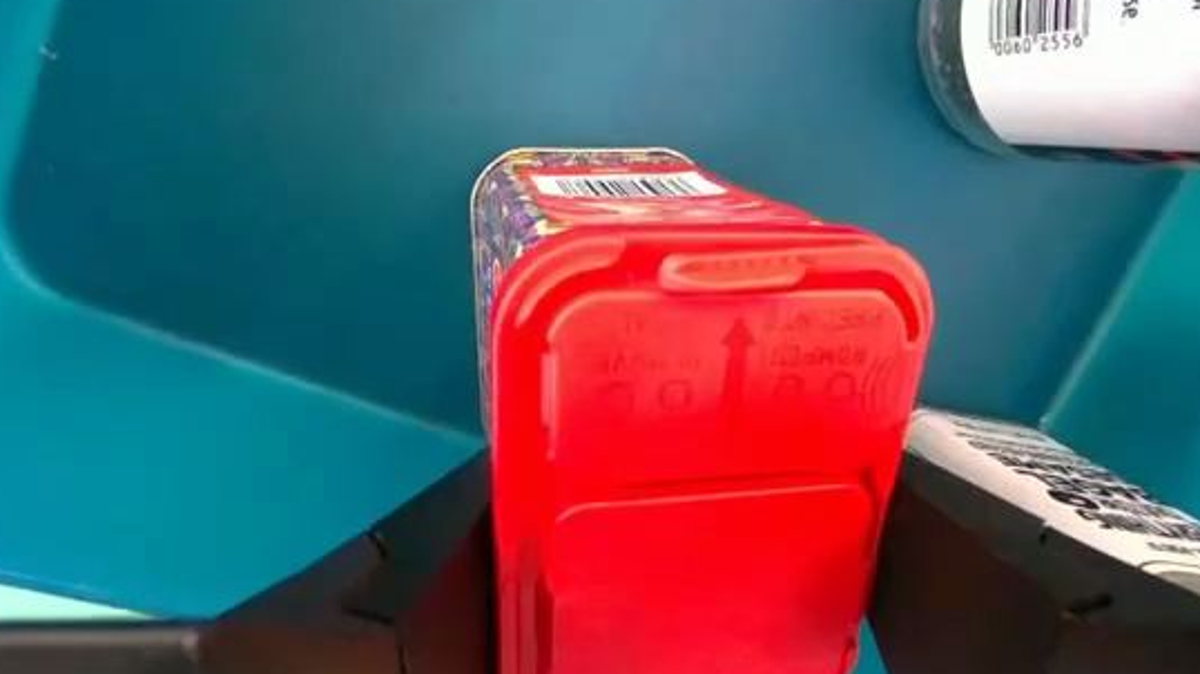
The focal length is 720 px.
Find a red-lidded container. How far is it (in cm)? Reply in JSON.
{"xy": [681, 467], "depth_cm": 7.1}
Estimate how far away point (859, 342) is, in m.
0.071
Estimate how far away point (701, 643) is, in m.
0.080
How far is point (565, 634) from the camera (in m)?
0.075
